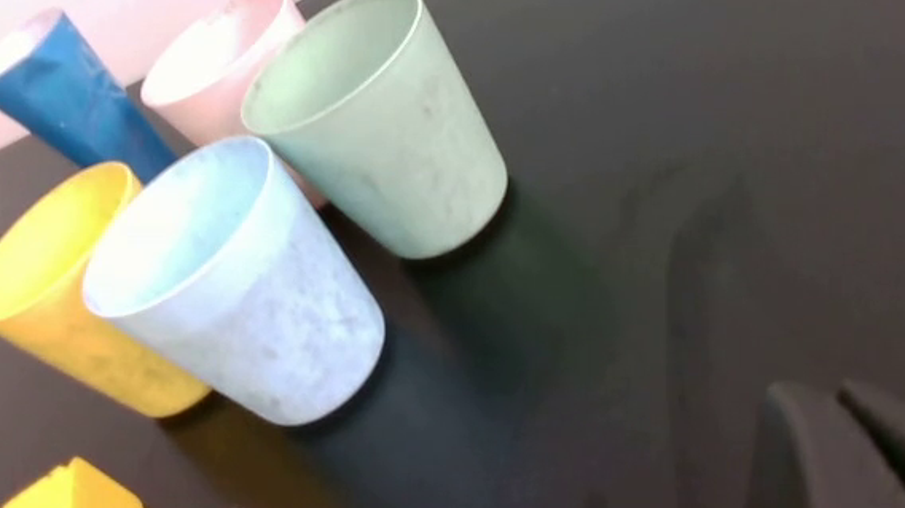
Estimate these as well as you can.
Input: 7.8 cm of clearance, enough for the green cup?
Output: Yes.
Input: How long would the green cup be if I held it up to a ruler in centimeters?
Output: Tip to tip, the green cup measures about 9.7 cm.
